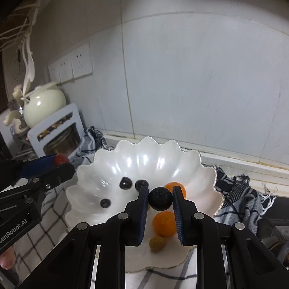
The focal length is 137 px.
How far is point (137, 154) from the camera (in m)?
0.33
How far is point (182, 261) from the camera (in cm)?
12.5
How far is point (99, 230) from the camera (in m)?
0.07
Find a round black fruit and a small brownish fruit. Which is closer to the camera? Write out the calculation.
Round black fruit: pixel (160, 199), depth ≈ 10.9 cm
Small brownish fruit: pixel (157, 243), depth ≈ 17.5 cm
Comparison: 10.9 < 17.5
Closer to the camera: round black fruit
